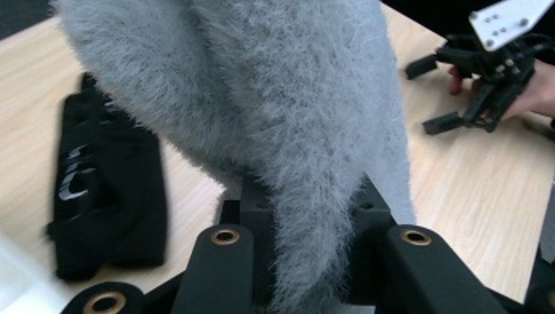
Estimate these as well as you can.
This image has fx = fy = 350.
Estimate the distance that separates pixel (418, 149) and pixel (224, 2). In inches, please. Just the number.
15.3
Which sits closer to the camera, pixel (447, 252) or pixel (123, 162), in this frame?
pixel (447, 252)
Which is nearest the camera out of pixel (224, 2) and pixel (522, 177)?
pixel (224, 2)
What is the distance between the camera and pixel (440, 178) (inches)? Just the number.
15.9
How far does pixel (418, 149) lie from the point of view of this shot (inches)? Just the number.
16.5
